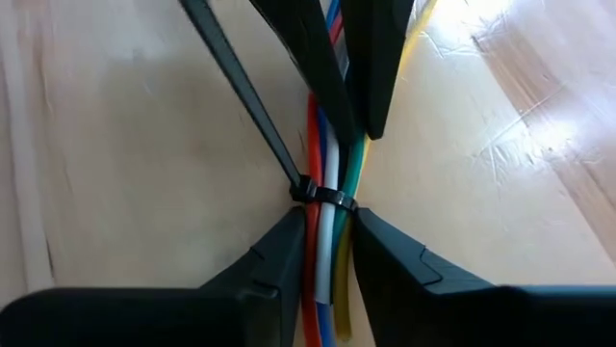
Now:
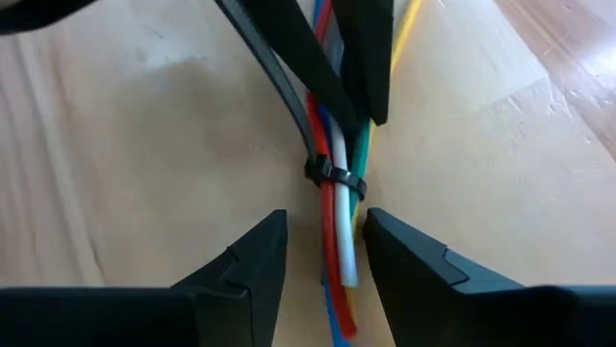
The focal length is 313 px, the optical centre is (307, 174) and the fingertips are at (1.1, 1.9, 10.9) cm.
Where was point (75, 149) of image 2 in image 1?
[44, 141]
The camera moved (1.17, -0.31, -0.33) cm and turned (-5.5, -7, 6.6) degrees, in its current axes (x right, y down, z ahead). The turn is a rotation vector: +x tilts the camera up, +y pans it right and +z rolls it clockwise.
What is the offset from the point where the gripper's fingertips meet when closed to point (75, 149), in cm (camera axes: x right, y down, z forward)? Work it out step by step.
In image 1: (44, 141)
Lens distortion: small
Without the rotation = (44, 141) rotated by (5.5, 7, -6.6) degrees = (98, 141)
Parallax in x = 98 − 75 = 23 px
Pixels from centre = 98 − 307 = -209 px
Depth = (focal length × move right − pixels from centre × move ahead) ÷ parallax = (313 × 1.17 − (-209) × (-0.33)) ÷ 23 = (366.21 − 68.97) ÷ 23 = 297.24 ÷ 23 = 12.9 cm
Right of the camera = (x − centre x) × depth ÷ focal length = (75 − 307) × 12.9 ÷ 313 = -9.6 cm
Down from the camera = (y − centre y) × depth ÷ focal length = (149 − 174) × 12.9 ÷ 313 = -1.0 cm
From the fingertips = (right, down, depth) − fingertips = (-9.6, -1.0, 12.9) − (1.1, 1.9, 10.9) = (-10.7, -2.9, 2.0) cm
Between the fingers? no
